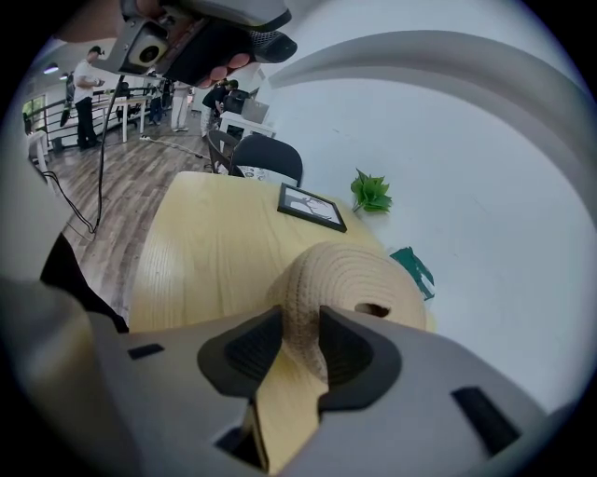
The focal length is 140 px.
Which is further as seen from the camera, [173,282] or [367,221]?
[367,221]

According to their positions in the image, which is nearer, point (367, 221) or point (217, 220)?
point (217, 220)

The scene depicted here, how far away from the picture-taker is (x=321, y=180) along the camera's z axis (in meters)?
0.77

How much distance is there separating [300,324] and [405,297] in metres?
0.14

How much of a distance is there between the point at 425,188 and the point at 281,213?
0.46 meters

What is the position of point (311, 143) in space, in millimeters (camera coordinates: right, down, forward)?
(64, -640, 846)

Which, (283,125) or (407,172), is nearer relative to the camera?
(407,172)

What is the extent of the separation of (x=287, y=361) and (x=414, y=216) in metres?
0.51

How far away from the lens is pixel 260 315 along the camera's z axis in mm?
90

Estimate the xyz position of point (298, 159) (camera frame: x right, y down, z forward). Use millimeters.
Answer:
(-17, -521, 869)

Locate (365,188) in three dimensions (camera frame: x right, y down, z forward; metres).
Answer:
(0.231, -0.179, 0.472)

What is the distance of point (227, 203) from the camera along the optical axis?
28.7 cm

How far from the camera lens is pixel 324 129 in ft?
2.41

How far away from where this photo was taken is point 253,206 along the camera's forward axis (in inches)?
12.54

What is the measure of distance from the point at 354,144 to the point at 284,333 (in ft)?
2.45

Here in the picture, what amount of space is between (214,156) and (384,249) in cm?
114.0

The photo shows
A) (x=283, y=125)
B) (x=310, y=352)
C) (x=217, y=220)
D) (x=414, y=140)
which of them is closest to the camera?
(x=310, y=352)

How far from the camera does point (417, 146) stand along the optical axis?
353 millimetres

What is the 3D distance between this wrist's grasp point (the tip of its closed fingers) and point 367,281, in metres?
0.09

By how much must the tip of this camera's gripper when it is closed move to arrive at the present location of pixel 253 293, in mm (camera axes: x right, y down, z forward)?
(-59, 24, 74)

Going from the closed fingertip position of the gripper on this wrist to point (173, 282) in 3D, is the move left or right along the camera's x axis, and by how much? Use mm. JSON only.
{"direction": "left", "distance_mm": 155}

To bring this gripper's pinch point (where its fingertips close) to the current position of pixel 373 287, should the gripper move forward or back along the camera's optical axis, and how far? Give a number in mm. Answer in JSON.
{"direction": "forward", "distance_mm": 40}

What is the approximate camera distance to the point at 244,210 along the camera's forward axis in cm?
29.6

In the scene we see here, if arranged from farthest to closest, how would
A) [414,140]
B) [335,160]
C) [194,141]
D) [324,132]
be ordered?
[194,141] → [324,132] → [335,160] → [414,140]

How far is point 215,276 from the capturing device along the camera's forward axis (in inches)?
6.81

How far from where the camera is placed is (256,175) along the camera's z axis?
2.965 ft

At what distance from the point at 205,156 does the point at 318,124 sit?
1.87 meters
